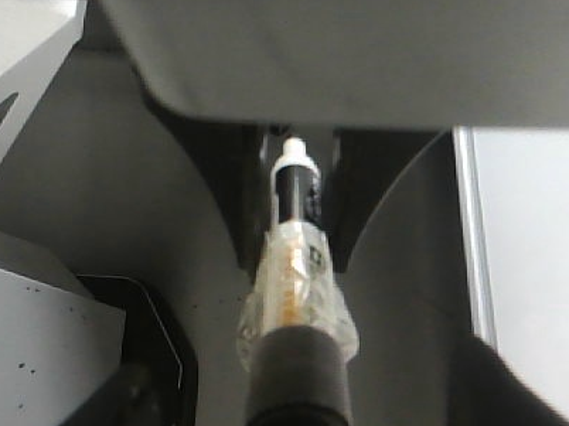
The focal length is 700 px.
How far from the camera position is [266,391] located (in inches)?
5.28

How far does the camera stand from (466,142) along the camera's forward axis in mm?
519

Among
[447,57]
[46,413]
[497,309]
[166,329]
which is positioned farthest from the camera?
[166,329]

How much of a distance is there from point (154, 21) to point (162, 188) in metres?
1.195

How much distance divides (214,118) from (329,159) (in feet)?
0.458

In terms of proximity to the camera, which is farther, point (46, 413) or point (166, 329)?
point (166, 329)

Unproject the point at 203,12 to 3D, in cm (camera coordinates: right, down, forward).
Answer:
(-0.7, -1.8, 6.4)

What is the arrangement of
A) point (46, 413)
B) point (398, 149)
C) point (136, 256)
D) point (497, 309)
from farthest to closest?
point (136, 256) → point (46, 413) → point (497, 309) → point (398, 149)

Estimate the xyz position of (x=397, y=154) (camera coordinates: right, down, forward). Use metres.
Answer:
(0.025, -0.013, 0.152)

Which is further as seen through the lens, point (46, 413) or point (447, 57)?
point (46, 413)

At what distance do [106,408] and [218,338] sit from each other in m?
1.069

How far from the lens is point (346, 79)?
72 millimetres

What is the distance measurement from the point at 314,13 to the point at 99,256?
117.0 cm

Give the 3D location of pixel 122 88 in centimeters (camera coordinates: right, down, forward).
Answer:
(-30.3, -23.3, 131.6)

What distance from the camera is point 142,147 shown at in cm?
127.1

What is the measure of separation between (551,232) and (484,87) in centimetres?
39.5

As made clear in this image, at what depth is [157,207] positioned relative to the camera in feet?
4.035

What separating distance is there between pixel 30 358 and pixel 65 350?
0.242 ft

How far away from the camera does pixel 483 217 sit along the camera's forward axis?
19.20 inches

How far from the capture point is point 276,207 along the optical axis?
0.187 meters

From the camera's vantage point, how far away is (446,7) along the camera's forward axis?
0.061 meters

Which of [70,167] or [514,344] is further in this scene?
[70,167]

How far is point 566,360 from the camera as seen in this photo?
16.00 inches
